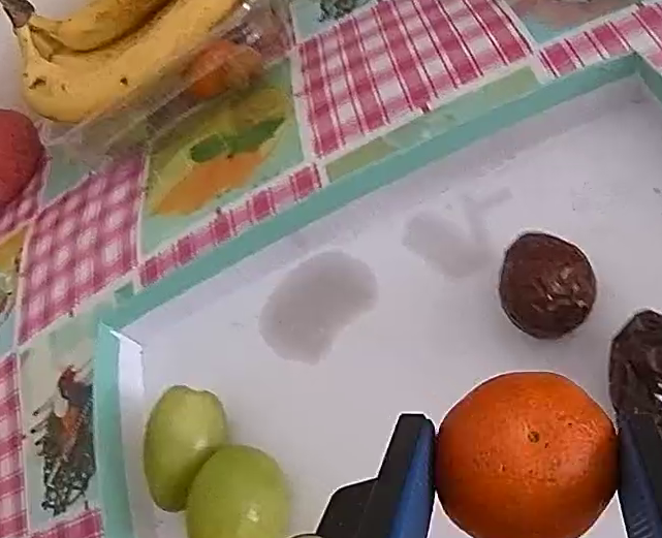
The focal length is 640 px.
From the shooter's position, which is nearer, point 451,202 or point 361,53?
point 451,202

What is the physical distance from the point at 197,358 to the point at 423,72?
18.1cm

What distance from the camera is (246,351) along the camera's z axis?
0.948 feet

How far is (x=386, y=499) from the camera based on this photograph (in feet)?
0.293

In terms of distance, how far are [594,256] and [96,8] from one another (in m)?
0.343

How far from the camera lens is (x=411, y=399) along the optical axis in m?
0.238

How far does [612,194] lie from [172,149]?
27.4cm

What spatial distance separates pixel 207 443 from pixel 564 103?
0.203 m

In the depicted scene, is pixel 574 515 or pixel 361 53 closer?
pixel 574 515

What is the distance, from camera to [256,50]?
377mm

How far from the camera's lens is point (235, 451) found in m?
0.233

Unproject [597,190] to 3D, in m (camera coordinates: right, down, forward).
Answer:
(0.107, -0.032, 0.238)

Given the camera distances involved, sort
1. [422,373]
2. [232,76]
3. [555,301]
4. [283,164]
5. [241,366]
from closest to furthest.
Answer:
[555,301] < [422,373] < [241,366] < [283,164] < [232,76]

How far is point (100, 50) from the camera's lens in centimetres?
39.9

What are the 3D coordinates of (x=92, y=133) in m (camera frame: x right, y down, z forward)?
(-0.157, -0.083, 0.380)

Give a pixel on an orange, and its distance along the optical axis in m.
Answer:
[526,460], 0.098 m

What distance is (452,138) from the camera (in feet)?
0.843

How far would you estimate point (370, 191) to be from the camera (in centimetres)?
27.4
